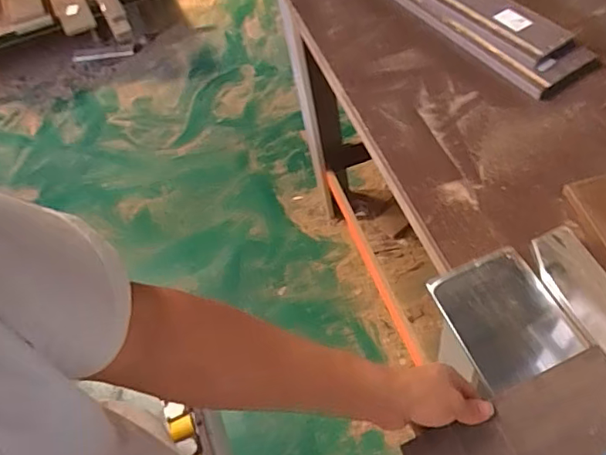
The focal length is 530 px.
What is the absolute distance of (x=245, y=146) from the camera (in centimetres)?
208.4

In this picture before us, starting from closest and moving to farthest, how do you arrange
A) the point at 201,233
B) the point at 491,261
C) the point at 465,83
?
the point at 491,261
the point at 465,83
the point at 201,233

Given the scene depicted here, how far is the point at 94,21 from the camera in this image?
219.5 centimetres

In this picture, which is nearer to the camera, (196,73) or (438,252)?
(438,252)

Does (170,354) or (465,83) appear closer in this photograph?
(170,354)

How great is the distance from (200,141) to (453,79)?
138.6 centimetres

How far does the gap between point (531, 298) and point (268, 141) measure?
153.2 cm

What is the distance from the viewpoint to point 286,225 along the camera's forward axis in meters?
1.809

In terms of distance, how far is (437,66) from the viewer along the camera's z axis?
0.920 meters

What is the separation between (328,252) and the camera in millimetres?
1728

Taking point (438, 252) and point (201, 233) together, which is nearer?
point (438, 252)

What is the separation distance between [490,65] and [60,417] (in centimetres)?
83.8

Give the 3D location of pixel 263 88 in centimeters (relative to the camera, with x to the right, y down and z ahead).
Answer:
(-14.9, -56.7, 219.6)

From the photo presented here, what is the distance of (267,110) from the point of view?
2.105 meters

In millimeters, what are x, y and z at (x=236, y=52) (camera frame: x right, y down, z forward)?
(-276, -763, 2371)

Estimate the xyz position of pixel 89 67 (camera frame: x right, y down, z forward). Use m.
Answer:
(-0.921, -0.704, 2.479)

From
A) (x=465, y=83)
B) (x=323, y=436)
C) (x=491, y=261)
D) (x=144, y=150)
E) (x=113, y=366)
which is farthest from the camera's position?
(x=144, y=150)

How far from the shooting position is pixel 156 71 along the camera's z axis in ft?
7.589

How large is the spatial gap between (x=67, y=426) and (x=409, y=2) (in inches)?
37.33

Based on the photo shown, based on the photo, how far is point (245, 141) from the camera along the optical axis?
209.4 centimetres

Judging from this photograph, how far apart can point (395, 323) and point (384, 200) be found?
1.425ft

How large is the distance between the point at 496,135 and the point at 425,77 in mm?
176

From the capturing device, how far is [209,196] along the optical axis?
1955 mm
